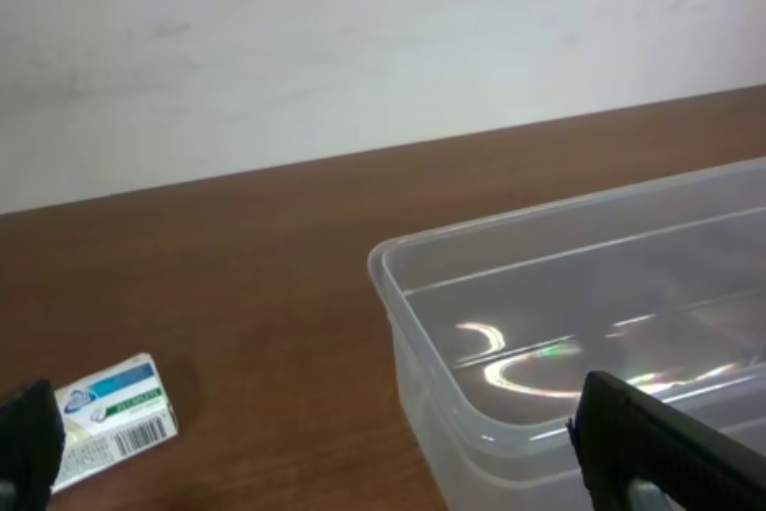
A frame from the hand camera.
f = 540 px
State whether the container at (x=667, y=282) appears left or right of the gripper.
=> right
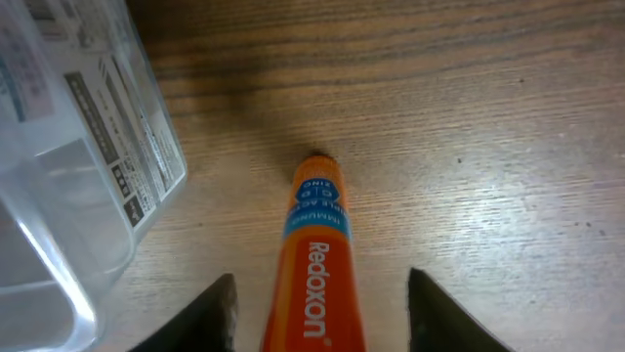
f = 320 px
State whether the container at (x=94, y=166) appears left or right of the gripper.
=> left
